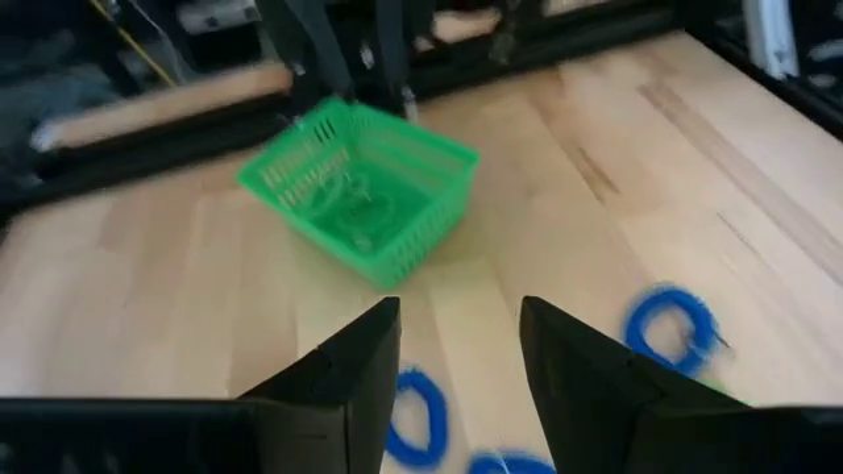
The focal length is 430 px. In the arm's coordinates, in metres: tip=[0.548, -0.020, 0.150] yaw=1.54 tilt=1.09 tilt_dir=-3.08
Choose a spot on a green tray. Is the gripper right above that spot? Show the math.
Green tray: at (361, 177)
Where the gripper would land: (498, 470)
Error right in the picture ≈ -0.089 m
Error up in the picture ≈ 0.221 m
Picture right, in the arm's axes = (cos(yaw), sin(yaw)) = (cos(1.54), sin(1.54)) = (0.031, 1.000)
Picture up, in the arm's axes = (-sin(yaw), cos(yaw)) = (-1.000, 0.031)
Move = error right * picture right + error up * picture up = -0.089 * (0.031, 1.000) + 0.221 * (-1.000, 0.031) = (-0.224, -0.082) m
Target = tip + move = (0.548, -0.020) + (-0.224, -0.082) = (0.324, -0.102) m
Length of the move = sqrt((-0.224)^2 + (-0.082)^2) = 0.239 m
Lined up (within 0.02 m)? 0.239 >= 0.02, so no
